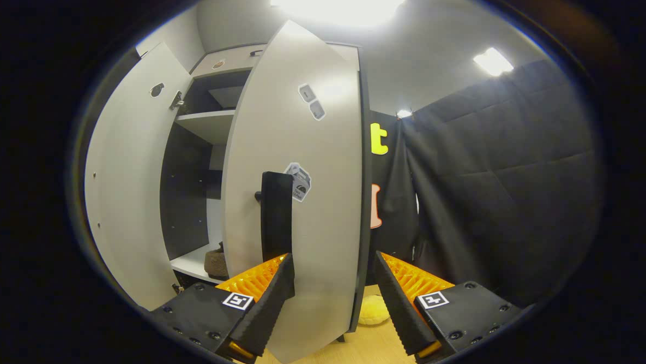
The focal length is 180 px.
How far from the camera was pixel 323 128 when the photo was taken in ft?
0.92

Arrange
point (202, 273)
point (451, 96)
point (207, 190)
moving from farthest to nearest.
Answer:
1. point (451, 96)
2. point (207, 190)
3. point (202, 273)

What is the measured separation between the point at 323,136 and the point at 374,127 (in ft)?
3.50

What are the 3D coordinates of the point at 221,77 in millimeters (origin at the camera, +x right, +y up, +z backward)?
(-316, 357, -368)

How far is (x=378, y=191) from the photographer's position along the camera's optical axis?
107.2cm

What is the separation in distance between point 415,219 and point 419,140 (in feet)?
2.03

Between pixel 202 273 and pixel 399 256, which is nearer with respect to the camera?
pixel 202 273

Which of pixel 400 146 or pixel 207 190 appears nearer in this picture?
pixel 207 190

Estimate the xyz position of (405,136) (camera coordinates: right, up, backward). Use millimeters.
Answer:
(635, 399, -1194)

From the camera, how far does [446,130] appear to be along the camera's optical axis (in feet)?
2.70

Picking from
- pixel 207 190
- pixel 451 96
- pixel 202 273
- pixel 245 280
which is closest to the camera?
pixel 245 280

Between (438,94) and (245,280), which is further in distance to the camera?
(438,94)

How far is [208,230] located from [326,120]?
61.1cm

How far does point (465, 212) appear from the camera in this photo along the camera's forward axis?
2.185 feet

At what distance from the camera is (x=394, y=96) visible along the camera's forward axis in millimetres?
1228

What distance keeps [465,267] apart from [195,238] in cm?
122.3

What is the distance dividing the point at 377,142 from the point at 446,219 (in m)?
0.74

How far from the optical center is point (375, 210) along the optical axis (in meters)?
1.02

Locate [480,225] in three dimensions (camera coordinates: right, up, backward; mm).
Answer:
(761, -242, -564)

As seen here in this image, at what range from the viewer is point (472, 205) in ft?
2.08

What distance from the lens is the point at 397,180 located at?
110.9 centimetres

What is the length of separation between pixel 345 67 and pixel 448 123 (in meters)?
0.85

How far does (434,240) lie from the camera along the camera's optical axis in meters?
0.83
